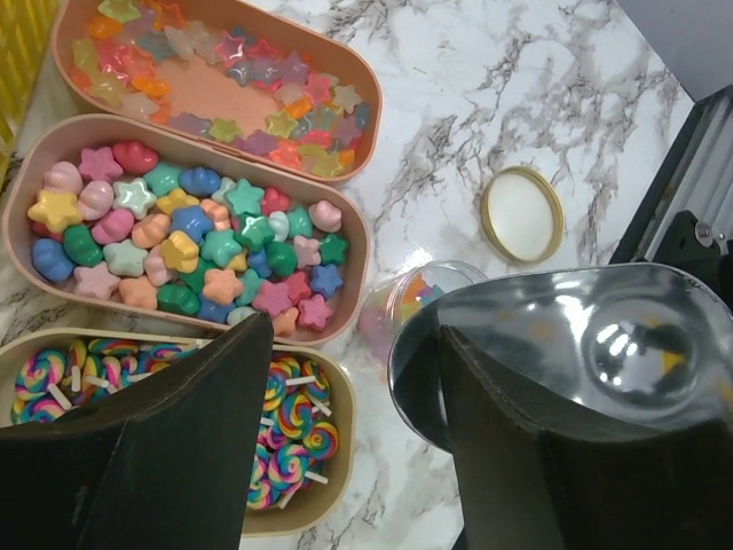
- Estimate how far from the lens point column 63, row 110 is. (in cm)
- Around 26.8 centimetres.
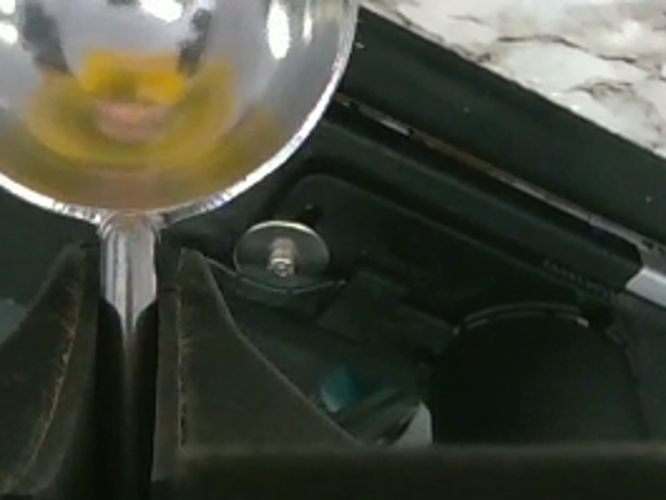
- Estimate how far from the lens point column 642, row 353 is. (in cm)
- Around 34.2 centimetres.
